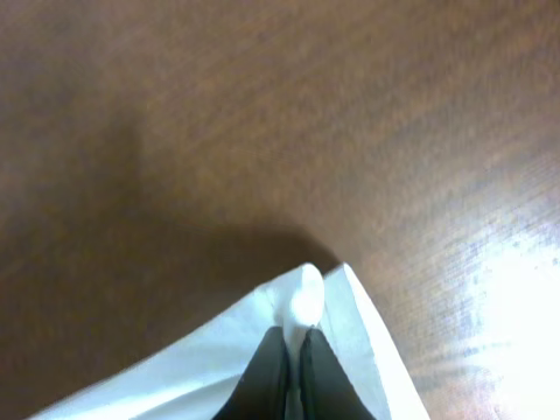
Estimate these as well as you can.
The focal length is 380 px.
<question>What's the distance from my viewpoint to the spot at pixel (151, 91)? [centimeters] Answer in JSON.</question>
<answer>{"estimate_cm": 18.8}</answer>
<question>Estimate depth: the spot at pixel (48, 27). [centimeters] Answer in JSON.</question>
<answer>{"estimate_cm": 18.5}</answer>
<question>Distance of the spot at pixel (513, 102) from the lens? [centimeters] Answer in JSON.</question>
<answer>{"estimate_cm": 18.0}</answer>
